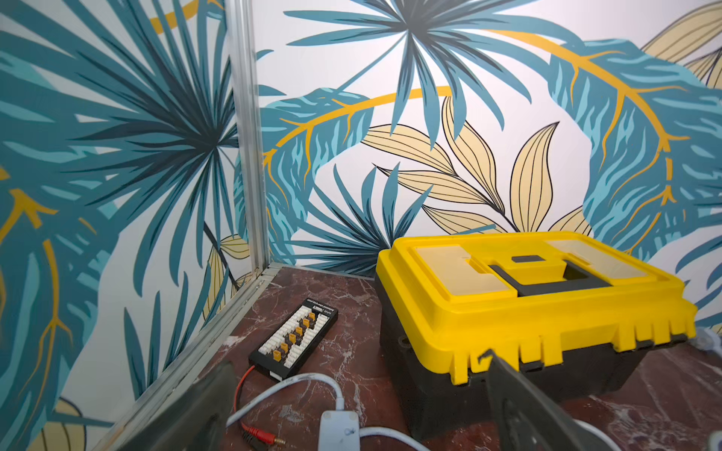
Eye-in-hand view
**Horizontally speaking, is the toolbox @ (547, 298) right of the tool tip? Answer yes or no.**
yes

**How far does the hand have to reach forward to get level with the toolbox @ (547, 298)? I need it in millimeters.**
about 131 mm

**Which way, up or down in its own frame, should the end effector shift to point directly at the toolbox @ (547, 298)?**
down

